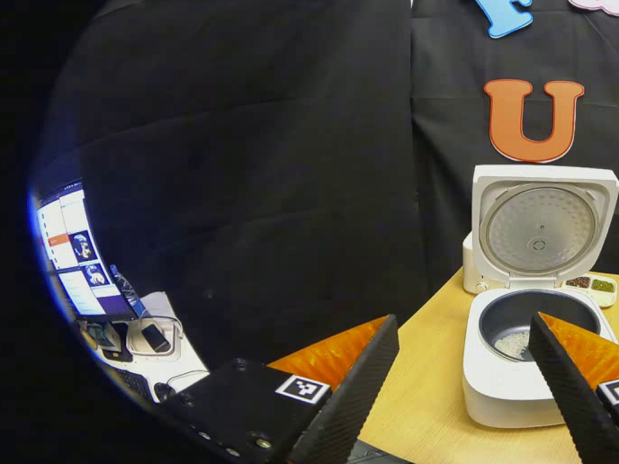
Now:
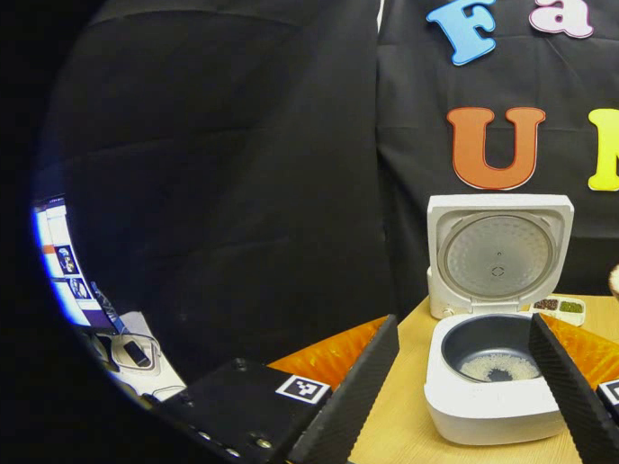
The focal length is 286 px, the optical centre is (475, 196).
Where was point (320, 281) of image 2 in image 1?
[352, 253]
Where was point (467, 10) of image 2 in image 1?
out of view
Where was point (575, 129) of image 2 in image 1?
[613, 105]
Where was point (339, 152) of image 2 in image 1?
[374, 123]
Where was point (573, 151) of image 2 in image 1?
[611, 127]
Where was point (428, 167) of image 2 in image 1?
[464, 138]
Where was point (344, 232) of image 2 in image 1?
[377, 204]
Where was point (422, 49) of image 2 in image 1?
[457, 21]
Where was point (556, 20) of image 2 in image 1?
out of view
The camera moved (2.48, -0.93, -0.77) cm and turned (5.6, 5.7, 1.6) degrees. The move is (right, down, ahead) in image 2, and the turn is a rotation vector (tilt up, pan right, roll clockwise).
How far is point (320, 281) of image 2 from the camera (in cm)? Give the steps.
In image 1: (352, 253)
Lens distortion: too large to triangulate
Estimated depth: about 75.9 cm
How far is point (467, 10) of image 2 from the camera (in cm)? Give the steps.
In image 1: out of view, so can't triangulate
Estimated depth: about 84.6 cm
